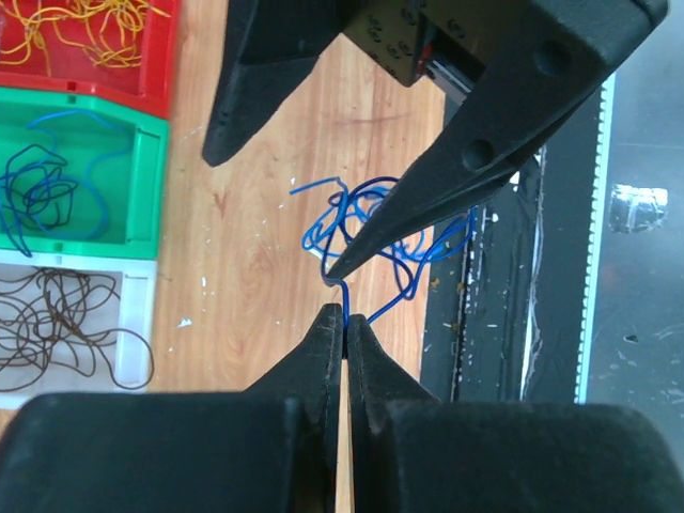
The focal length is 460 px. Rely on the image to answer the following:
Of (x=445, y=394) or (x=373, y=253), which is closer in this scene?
(x=373, y=253)

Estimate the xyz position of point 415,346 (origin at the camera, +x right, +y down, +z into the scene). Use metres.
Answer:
(0.070, 0.087, 0.443)

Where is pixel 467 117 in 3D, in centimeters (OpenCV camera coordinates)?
(3.2, -3.6, 11.8)

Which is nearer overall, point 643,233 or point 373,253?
point 373,253

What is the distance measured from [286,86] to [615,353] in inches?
16.83

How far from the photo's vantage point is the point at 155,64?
0.390 m

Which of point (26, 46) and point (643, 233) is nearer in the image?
point (26, 46)

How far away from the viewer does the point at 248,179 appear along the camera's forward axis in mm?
434

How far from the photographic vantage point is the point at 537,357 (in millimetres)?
446

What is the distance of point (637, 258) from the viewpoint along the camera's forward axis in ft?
1.480

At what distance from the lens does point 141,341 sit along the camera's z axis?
1.289 ft

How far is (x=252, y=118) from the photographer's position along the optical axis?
18.2cm

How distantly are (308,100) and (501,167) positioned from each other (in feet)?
1.041

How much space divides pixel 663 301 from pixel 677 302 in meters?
0.015

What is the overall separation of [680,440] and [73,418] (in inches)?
22.84

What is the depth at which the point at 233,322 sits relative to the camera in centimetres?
43.4

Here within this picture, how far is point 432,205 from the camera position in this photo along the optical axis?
142 mm

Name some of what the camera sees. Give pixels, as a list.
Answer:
- tangled blue cables [403, 280]
